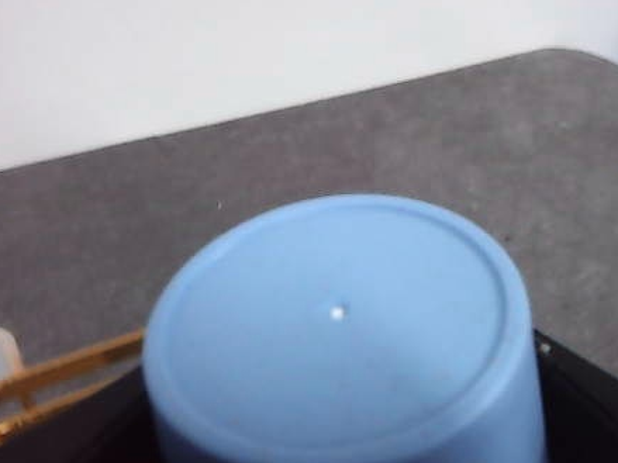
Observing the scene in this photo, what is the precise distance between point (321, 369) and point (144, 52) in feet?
1.777

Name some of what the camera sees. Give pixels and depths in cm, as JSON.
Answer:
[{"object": "rack peg", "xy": [16, 380], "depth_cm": 15.8}]

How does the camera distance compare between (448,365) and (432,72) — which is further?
(432,72)

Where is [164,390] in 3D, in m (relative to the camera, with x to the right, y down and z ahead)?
(-0.019, 0.021, 0.087)

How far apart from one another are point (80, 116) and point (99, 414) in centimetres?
52.6

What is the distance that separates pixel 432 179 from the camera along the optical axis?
0.559 m

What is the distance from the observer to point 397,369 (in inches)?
3.25

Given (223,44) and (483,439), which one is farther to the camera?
(223,44)

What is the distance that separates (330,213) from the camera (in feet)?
0.349

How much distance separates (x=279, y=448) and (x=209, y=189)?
48.0cm

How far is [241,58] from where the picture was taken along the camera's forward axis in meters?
0.622

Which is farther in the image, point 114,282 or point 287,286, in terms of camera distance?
point 114,282

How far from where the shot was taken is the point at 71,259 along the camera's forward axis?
0.472 m

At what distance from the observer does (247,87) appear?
2.105 ft

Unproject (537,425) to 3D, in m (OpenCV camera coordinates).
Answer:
(0.034, 0.029, 0.093)

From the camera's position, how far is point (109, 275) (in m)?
0.458

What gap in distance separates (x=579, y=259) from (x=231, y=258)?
425 millimetres

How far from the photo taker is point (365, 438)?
0.250 ft
